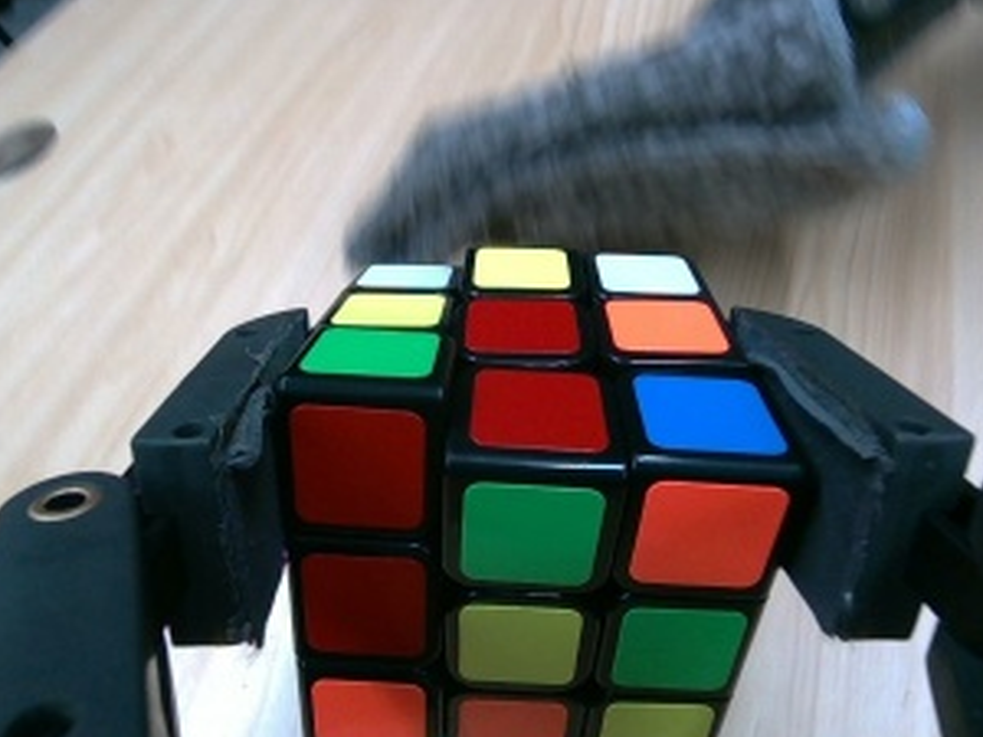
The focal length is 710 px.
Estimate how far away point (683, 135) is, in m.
0.198
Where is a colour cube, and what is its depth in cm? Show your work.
Location: (545, 466)
Edge pixels: (282, 504), (796, 510)
Apparent span = sqrt((796 - 282)^2 + (510 - 504)^2) = 514 px
Real span ≈ 5.8 cm
Distance = focal length * real span / apparent span = 710 * 5.8 / 514 = 8.0 cm
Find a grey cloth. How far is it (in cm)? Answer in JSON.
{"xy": [719, 129], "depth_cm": 19.5}
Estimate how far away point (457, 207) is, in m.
0.220
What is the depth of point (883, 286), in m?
0.221
